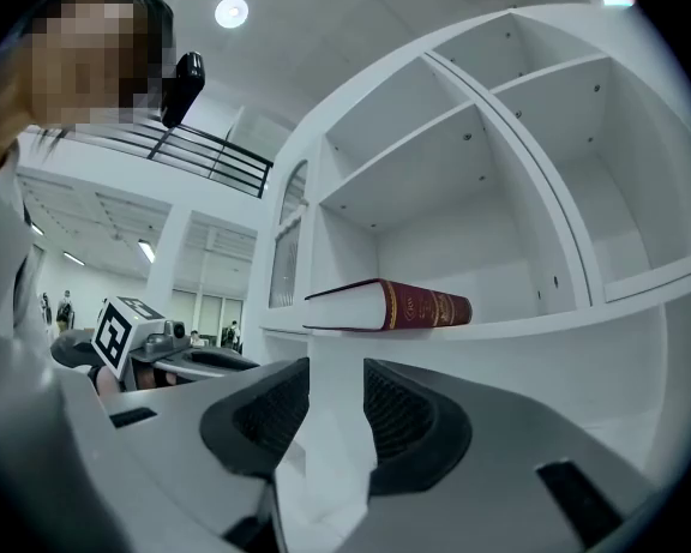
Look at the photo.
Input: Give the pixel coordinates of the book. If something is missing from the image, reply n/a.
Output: <389, 306>
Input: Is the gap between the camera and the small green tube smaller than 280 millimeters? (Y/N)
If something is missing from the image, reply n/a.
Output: n/a
